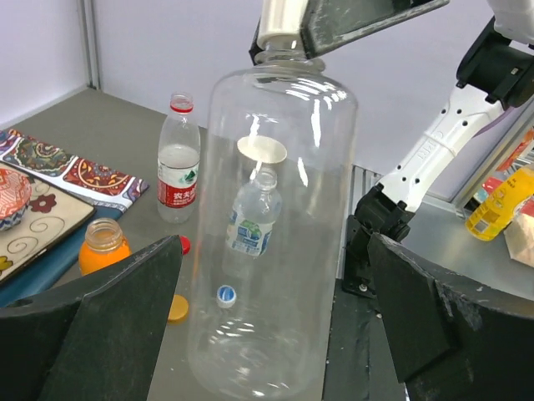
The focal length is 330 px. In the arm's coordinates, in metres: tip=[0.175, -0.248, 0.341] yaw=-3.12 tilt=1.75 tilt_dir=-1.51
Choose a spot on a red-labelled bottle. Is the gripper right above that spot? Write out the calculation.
Red-labelled bottle: at (178, 150)
Going straight down, the gripper lands at: (273, 243)
Offset right in the image ≈ -0.110 m
Offset up in the image ≈ 0.306 m
Image right, in the arm's axes = (cos(yaw), sin(yaw)) = (cos(-3.12), sin(-3.12)) = (-1.000, -0.022)
Image up, in the arm's axes = (-sin(yaw), cos(yaw)) = (0.022, -1.000)
Move = offset right × image right + offset up × image up = -0.110 × (-1.000, -0.022) + 0.306 × (0.022, -1.000) = (0.117, -0.304) m
New position = tip + move = (0.175, -0.248) + (0.117, -0.304) = (0.292, -0.552) m
Length of the move = √(0.117² + (-0.304)²) = 0.326 m
Lined up (within 0.02 m)? 0.326 ≥ 0.02, so no
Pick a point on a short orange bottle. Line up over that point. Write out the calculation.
Short orange bottle: at (106, 246)
Going straight down, the gripper lands at: (273, 243)
Offset right in the image ≈ -0.161 m
Offset up in the image ≈ 0.157 m
Image right, in the arm's axes = (cos(yaw), sin(yaw)) = (cos(-3.12), sin(-3.12)) = (-1.000, -0.022)
Image up, in the arm's axes = (-sin(yaw), cos(yaw)) = (0.022, -1.000)
Move = offset right × image right + offset up × image up = -0.161 × (-1.000, -0.022) + 0.157 × (0.022, -1.000) = (0.164, -0.153) m
New position = tip + move = (0.175, -0.248) + (0.164, -0.153) = (0.339, -0.401) m
Length of the move = √(0.164² + (-0.153)²) = 0.224 m
Lined up to begin with (within 0.02 m)? 0.224 ≥ 0.02, so no
